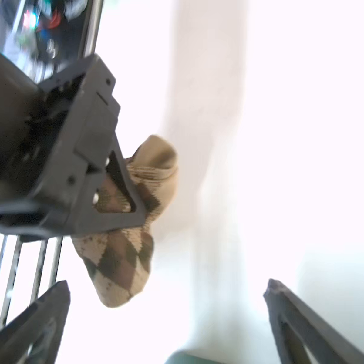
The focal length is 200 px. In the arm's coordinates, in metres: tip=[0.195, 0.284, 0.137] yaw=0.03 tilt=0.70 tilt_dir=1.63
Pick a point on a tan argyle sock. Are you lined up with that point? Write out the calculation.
Tan argyle sock: at (120, 261)
Where the gripper would land, going straight down: (167, 256)
Offset right in the picture ≈ -0.029 m
Offset up in the picture ≈ 0.009 m (measured parallel to the ground, though from here the point appears below the landing spot)
Picture right, in the arm's axes = (cos(yaw), sin(yaw)) = (cos(0.03), sin(0.03)) = (1.000, 0.030)
Picture up, in the arm's axes = (-sin(yaw), cos(yaw)) = (-0.030, 1.000)
Move = offset right × picture right + offset up × picture up = -0.029 × (1.000, 0.030) + 0.009 × (-0.030, 1.000) = (-0.029, 0.008) m
New position = tip + move = (0.195, 0.284) + (-0.029, 0.008) = (0.166, 0.292) m
Distance to move = √((-0.029)² + 0.008²) = 0.030 m
Lined up (within 0.02 m)? 0.030 ≥ 0.02, so no
